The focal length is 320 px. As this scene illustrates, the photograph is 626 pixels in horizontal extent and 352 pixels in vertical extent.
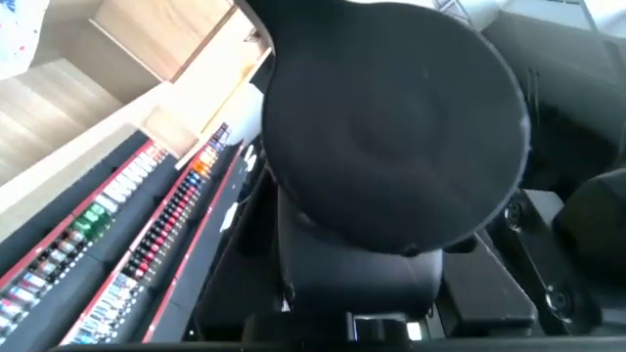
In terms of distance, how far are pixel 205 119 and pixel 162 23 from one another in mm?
313

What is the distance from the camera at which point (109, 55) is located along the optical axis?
0.882 meters

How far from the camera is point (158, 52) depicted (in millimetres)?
898

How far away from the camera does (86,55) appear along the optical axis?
88.0 centimetres

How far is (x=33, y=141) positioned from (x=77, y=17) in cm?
36.6

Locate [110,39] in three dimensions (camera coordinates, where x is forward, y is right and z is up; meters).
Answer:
(0.862, -0.551, 0.370)

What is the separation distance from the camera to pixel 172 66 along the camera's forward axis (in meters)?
0.920

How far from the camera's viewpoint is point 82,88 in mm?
875

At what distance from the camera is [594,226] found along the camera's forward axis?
17.3 cm

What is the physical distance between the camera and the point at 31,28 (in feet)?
1.643

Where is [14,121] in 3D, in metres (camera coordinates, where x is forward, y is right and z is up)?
(0.680, -0.640, 0.116)

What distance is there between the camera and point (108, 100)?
0.923m

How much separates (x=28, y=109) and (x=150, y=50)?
325mm

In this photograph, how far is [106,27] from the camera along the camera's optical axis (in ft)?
2.814

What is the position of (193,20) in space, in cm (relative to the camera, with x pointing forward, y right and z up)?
(85.9, -32.3, 42.0)
